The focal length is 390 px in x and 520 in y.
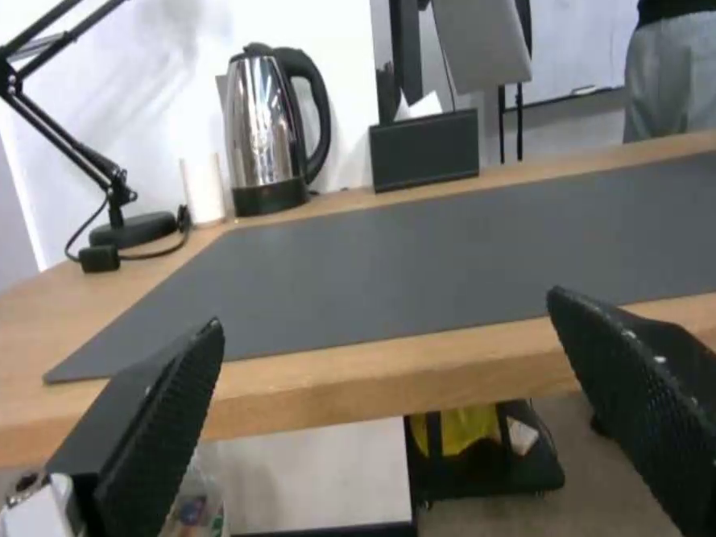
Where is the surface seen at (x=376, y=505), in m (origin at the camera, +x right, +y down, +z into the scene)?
(0.048, 0.472, 1.033)

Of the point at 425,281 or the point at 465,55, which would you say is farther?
the point at 465,55

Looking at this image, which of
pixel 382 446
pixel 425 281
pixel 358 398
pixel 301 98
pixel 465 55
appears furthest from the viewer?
pixel 465 55

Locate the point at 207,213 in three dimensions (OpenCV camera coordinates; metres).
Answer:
(-0.269, -0.073, 0.696)

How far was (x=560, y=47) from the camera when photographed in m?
2.535

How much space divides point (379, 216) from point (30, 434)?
419 mm

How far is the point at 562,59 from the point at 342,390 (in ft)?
9.472

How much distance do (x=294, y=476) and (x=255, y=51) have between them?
771mm

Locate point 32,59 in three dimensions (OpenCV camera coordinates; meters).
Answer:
(-0.522, -0.252, 0.618)

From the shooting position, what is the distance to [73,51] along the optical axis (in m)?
0.818

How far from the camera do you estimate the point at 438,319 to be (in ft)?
0.820

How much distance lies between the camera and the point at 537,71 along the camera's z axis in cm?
258.2

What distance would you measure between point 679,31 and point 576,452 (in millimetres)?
917

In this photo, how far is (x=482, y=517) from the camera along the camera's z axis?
1.094 meters

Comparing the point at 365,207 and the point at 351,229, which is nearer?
the point at 351,229

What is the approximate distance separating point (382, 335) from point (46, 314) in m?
0.369

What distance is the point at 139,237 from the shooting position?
65.8 centimetres

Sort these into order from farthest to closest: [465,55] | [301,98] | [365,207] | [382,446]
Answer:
[465,55]
[382,446]
[301,98]
[365,207]

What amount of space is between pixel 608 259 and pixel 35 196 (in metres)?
1.119

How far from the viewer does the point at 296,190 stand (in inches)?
29.51

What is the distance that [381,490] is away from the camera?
3.360ft

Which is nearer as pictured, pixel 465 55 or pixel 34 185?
pixel 34 185

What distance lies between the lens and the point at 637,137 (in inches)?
43.02
